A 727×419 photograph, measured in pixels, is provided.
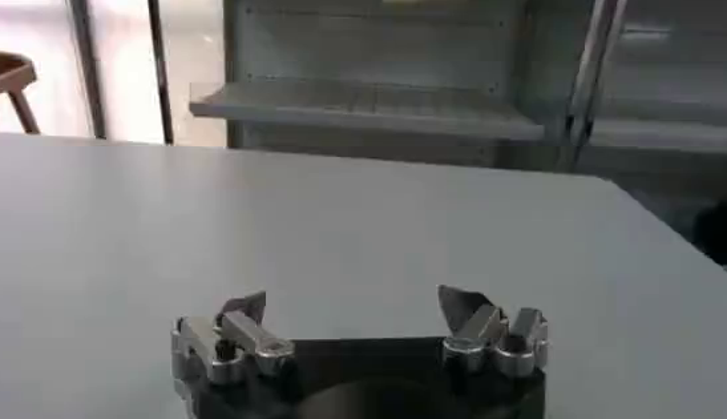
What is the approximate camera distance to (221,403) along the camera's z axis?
0.124 metres

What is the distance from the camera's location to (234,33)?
1.409 m

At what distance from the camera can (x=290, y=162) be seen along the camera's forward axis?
57.4cm

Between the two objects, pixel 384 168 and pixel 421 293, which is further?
pixel 384 168

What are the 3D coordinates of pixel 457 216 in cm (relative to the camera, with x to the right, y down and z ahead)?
(9.5, 0.7, 45.1)

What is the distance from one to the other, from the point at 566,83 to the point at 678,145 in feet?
0.996

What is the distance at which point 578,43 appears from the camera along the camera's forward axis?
1.113m

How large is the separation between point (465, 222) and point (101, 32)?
5.978 ft

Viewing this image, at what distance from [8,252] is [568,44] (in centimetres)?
124.5

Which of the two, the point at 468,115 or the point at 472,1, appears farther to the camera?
the point at 472,1

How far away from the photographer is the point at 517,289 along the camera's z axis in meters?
0.339

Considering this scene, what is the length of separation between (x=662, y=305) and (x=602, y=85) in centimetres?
75.8

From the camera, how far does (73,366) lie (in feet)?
0.786

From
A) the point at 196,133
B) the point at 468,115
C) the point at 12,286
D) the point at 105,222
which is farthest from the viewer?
the point at 196,133

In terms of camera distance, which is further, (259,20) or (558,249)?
(259,20)

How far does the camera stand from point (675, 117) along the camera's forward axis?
1341mm

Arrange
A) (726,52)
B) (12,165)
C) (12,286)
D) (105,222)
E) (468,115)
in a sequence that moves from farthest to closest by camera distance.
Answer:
(726,52), (468,115), (12,165), (105,222), (12,286)

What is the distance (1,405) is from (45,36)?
2.045 meters

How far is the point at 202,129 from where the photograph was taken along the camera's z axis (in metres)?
1.698

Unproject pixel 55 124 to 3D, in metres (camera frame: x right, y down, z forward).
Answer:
(-1.370, -0.377, 1.878)

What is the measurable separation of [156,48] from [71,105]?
1165 mm

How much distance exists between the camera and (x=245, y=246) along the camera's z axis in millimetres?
372

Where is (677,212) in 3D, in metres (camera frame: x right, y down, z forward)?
(1.021, 0.009, 1.465)
